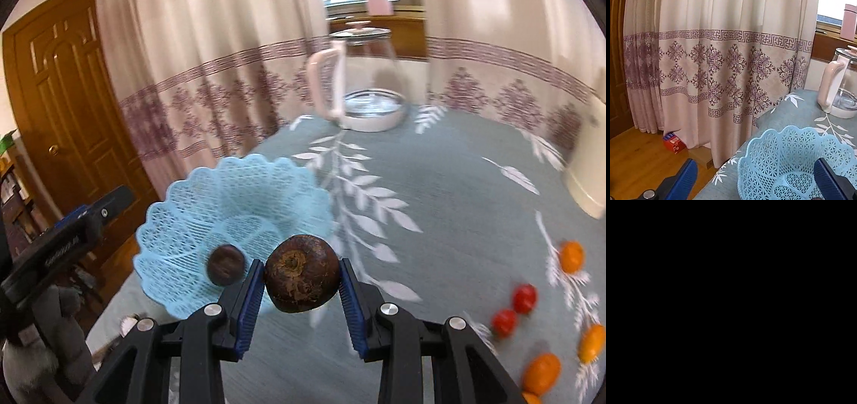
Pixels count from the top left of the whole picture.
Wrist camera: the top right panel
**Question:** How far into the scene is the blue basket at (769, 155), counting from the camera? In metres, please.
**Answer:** 0.237 metres

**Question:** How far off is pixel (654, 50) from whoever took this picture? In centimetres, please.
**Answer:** 113.0 centimetres

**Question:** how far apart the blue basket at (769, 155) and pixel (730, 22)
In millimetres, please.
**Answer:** 637 millimetres

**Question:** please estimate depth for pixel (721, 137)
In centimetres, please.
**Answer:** 94.4 centimetres

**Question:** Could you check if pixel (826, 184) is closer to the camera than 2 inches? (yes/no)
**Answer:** No

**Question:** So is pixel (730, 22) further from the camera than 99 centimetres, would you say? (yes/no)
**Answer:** No

